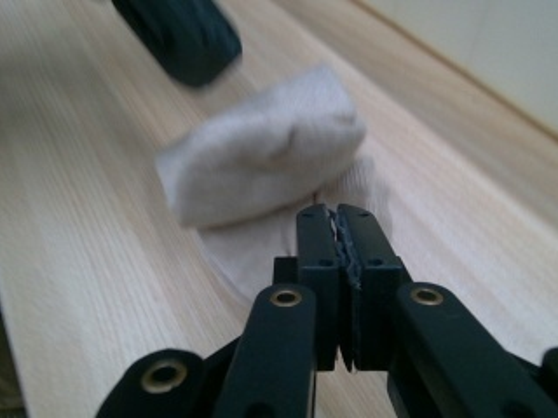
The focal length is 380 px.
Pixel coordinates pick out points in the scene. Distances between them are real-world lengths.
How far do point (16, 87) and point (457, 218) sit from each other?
250mm

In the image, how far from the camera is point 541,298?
135 millimetres

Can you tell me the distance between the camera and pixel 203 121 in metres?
0.200

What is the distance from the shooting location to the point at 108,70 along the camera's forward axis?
22.8 cm

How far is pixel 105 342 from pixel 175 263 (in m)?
0.037

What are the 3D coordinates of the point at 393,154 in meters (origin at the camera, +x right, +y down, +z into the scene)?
(0.055, -0.026, 0.178)

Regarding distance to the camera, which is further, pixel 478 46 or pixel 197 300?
pixel 478 46

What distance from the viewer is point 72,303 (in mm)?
151

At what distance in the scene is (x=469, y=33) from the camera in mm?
183

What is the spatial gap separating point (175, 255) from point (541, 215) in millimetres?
155

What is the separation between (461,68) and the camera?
200 mm

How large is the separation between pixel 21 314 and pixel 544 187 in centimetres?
22.3

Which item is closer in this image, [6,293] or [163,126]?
[6,293]

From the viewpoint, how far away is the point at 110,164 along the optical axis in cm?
18.9

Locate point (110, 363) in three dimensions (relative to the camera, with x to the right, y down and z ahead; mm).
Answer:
(-60, 55, 137)

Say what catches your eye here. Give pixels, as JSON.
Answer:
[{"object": "sock", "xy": [271, 157]}]

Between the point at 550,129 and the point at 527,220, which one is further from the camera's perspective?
the point at 550,129

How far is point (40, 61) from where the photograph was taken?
0.782 feet
